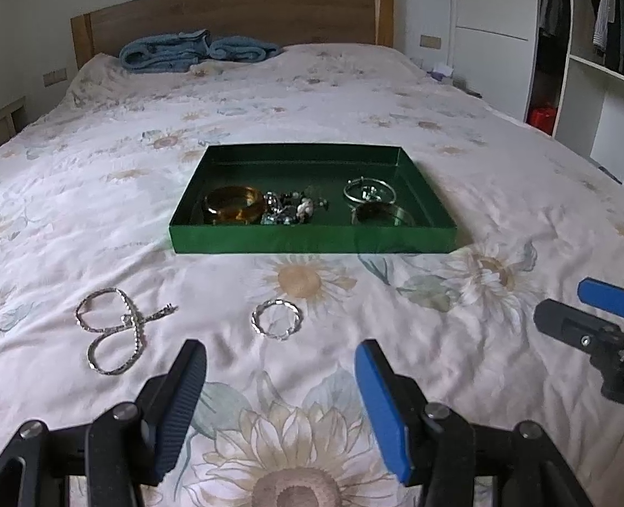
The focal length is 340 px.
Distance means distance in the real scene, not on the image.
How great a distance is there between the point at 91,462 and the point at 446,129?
0.797 metres

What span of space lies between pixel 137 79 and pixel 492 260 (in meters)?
1.491

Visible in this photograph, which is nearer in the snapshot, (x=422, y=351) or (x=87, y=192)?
(x=422, y=351)

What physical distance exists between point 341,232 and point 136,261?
0.211 meters

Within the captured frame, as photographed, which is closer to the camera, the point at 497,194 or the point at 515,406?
the point at 515,406

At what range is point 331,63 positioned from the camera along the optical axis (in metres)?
1.321

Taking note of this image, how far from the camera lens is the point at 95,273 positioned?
0.299 m

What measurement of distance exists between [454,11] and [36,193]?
244.9 cm

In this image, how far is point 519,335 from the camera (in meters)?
0.258

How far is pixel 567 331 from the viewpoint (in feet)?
0.441

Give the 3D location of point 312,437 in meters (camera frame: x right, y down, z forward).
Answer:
(0.002, 0.117, 0.193)

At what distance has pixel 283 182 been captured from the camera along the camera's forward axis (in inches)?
17.91

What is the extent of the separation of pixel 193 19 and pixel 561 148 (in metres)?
1.760

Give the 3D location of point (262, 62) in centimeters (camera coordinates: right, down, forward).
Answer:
(-20.9, -87.0, 134.3)

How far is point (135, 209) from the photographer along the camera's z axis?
39.3 centimetres

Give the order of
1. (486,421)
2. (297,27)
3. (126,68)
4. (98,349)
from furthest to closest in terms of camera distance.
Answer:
(297,27), (126,68), (98,349), (486,421)

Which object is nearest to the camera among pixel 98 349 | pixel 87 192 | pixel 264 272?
pixel 98 349

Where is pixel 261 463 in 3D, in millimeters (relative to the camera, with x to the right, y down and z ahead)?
(-29, 129, 177)

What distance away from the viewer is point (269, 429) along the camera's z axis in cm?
19.7

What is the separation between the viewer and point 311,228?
0.322 metres

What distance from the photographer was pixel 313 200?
418mm

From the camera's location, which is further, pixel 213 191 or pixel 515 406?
pixel 213 191

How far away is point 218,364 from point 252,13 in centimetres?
185.2
